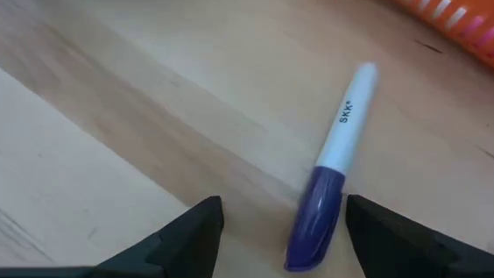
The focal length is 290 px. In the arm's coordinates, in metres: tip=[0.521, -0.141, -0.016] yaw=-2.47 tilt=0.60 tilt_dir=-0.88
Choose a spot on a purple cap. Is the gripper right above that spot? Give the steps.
Purple cap: at (330, 175)
Going straight down, the gripper lands at: (283, 204)
Offset right in the picture ≈ 0.015 m
Offset up in the picture ≈ 0.008 m
Picture right, in the arm's axes = (cos(yaw), sin(yaw)) = (cos(-2.47), sin(-2.47)) = (-0.783, -0.622)
Picture up, in the arm's axes = (-sin(yaw), cos(yaw)) = (0.622, -0.783)
Move = offset right * picture right + offset up * picture up = 0.015 * (-0.783, -0.622) + 0.008 * (0.622, -0.783) = (-0.007, -0.016) m
Goal = tip + move = (0.521, -0.141) + (-0.007, -0.016) = (0.514, -0.157) m
Length of the move = sqrt((-0.007)^2 + (-0.016)^2) = 0.017 m
Lined up (within 0.02 m)? 0.017 < 0.02, so yes
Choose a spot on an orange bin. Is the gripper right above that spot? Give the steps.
Orange bin: at (474, 32)
Going straight down, the gripper lands at: (283, 204)
Offset right in the picture ≈ 0.075 m
Offset up in the picture ≈ 0.066 m
Picture right, in the arm's axes = (cos(yaw), sin(yaw)) = (cos(-2.47), sin(-2.47)) = (-0.783, -0.622)
Picture up, in the arm's axes = (-sin(yaw), cos(yaw)) = (0.622, -0.783)
Move = offset right * picture right + offset up * picture up = 0.075 * (-0.783, -0.622) + 0.066 * (0.622, -0.783) = (-0.018, -0.098) m
Goal = tip + move = (0.521, -0.141) + (-0.018, -0.098) = (0.503, -0.239) m
Length of the move = sqrt((-0.018)^2 + (-0.098)^2) = 0.100 m
Lined up (within 0.02 m)? 0.100 >= 0.02, so no
